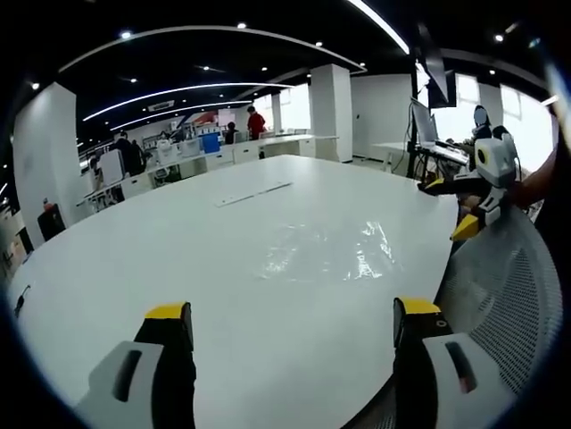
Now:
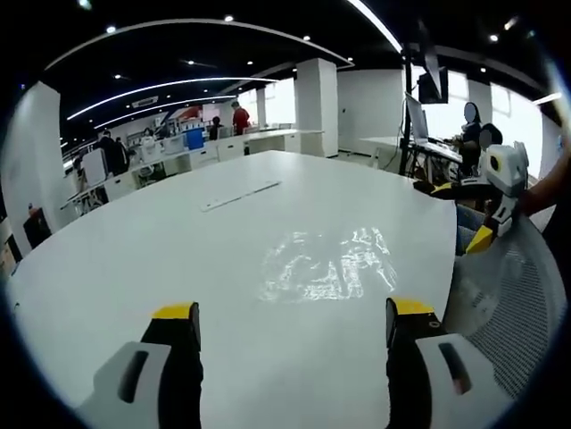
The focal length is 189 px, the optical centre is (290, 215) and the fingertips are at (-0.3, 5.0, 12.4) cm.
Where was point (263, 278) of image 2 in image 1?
[269, 274]
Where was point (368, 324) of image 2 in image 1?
[371, 323]
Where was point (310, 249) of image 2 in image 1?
[317, 246]
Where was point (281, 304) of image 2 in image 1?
[287, 299]
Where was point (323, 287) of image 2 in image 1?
[327, 283]
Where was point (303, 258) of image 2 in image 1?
[309, 254]
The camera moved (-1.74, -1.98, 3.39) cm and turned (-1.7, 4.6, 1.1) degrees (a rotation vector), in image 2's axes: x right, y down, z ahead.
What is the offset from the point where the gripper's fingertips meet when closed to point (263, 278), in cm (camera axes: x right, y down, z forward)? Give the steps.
Same point in image 1: (269, 274)
Lens distortion: too large to triangulate
Depth by eye ≈ 28.5 cm
Right of the camera ≈ -4.2 cm
Down from the camera ≈ 10.0 cm
From the fingertips = (right, down, depth) - fingertips = (-4.2, 10.0, 28.5) - (-0.3, 5.0, 12.4) = (-3.9, 5.0, 16.1) cm
Between the fingers? no
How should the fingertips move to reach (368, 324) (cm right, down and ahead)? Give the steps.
Same point in image 1: (371, 323)
Lens distortion: too large to triangulate
Depth by eye ≈ 19.8 cm
Right of the camera ≈ 10.1 cm
Down from the camera ≈ 14.1 cm
From the fingertips = (right, down, depth) - fingertips = (10.1, 14.1, 19.8) - (-0.3, 5.0, 12.4) = (10.4, 9.1, 7.4) cm
Between the fingers? no
